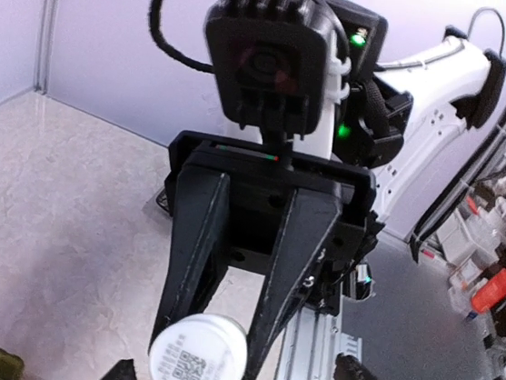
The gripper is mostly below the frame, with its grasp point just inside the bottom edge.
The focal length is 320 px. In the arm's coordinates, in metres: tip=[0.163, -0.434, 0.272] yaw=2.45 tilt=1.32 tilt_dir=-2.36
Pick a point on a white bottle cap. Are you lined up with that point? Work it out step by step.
White bottle cap: at (198, 356)
Spot straight below the gripper: (236, 375)
Gap right in the picture ≈ -0.016 m
Gap up in the picture ≈ -0.001 m
Picture right, in the arm's axes = (cos(yaw), sin(yaw)) = (cos(2.45), sin(2.45)) = (-0.770, 0.638)
Picture up, in the arm's axes = (-sin(yaw), cos(yaw)) = (-0.638, -0.770)
Move = gap right · picture right + gap up · picture up = -0.016 · (-0.770, 0.638) + (-0.001) · (-0.638, -0.770) = (0.013, -0.009) m
Goal = tip + move = (0.163, -0.434) + (0.013, -0.009) = (0.176, -0.443) m
Length of the move = √(0.013² + (-0.009)²) = 0.016 m
Lined up (within 0.02 m)? 0.016 < 0.02, so yes
